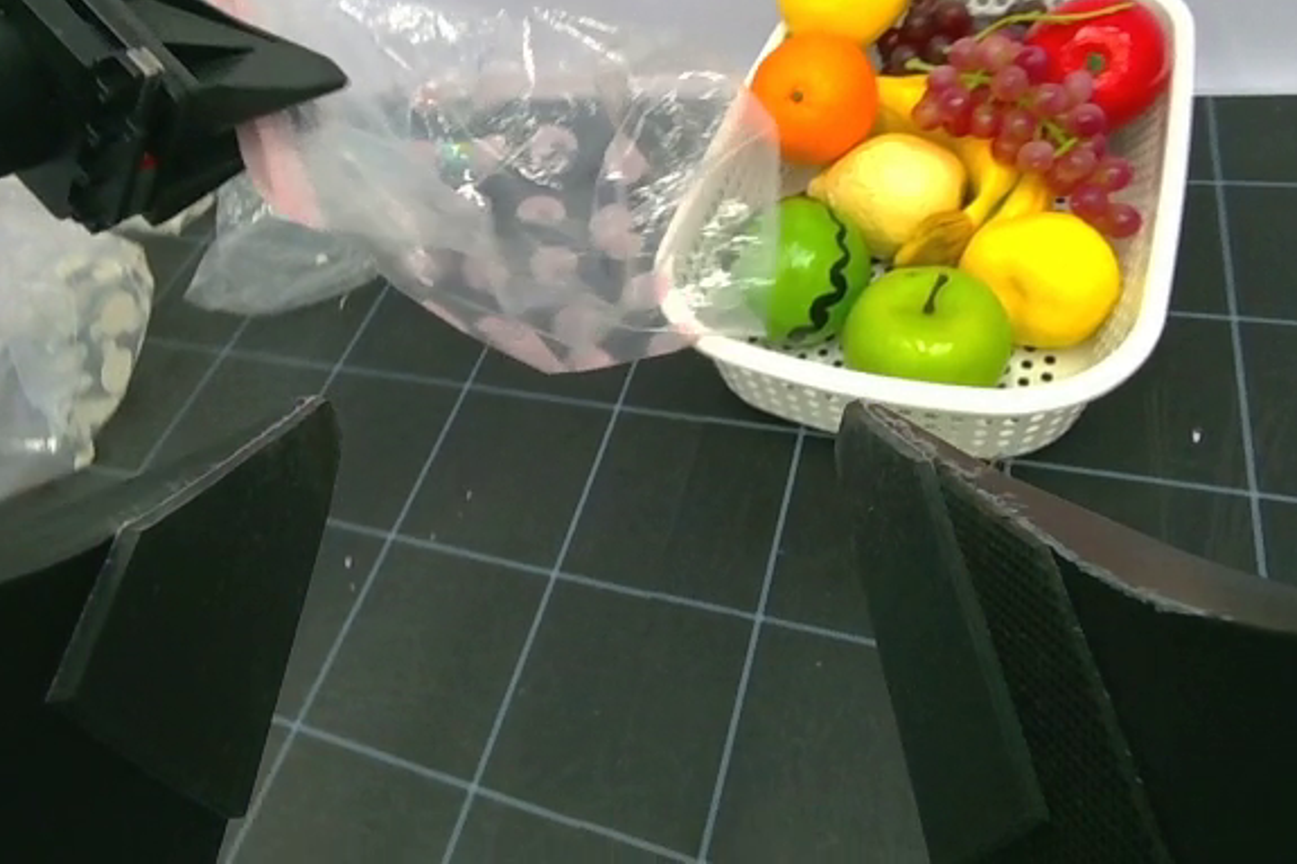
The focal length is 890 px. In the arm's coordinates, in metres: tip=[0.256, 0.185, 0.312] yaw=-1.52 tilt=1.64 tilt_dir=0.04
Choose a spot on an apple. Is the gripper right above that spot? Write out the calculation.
Apple: pixel (928, 323)
Going straight down, the gripper lands at: (789, 856)
Offset right in the picture ≈ 0.102 m
Offset up in the picture ≈ 0.201 m
Picture right, in the arm's axes = (cos(yaw), sin(yaw)) = (cos(-1.52), sin(-1.52)) = (0.051, -0.999)
Picture up, in the arm's axes = (-sin(yaw), cos(yaw)) = (0.999, 0.051)
Move = offset right * picture right + offset up * picture up = 0.102 * (0.051, -0.999) + 0.201 * (0.999, 0.051) = (0.206, -0.092) m
Goal = tip + move = (0.256, 0.185) + (0.206, -0.092) = (0.462, 0.093) m
Length of the move = sqrt(0.206^2 + (-0.092)^2) = 0.226 m
Lined up (within 0.02 m)? 0.226 >= 0.02, so no
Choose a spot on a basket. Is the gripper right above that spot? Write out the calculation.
Basket: pixel (804, 384)
Going straight down, the gripper lands at: (789, 856)
Offset right in the picture ≈ 0.040 m
Offset up in the picture ≈ 0.168 m
Picture right, in the arm's axes = (cos(yaw), sin(yaw)) = (cos(-1.52), sin(-1.52)) = (0.051, -0.999)
Picture up, in the arm's axes = (-sin(yaw), cos(yaw)) = (0.999, 0.051)
Move = offset right * picture right + offset up * picture up = 0.040 * (0.051, -0.999) + 0.168 * (0.999, 0.051) = (0.170, -0.031) m
Goal = tip + move = (0.256, 0.185) + (0.170, -0.031) = (0.426, 0.154) m
Length of the move = sqrt(0.170^2 + (-0.031)^2) = 0.173 m
Lined up (within 0.02 m)? 0.173 >= 0.02, so no
